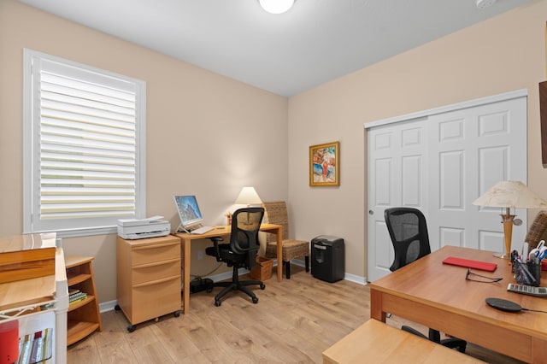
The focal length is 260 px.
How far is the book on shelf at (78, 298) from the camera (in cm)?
217.4
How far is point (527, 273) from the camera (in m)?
1.234
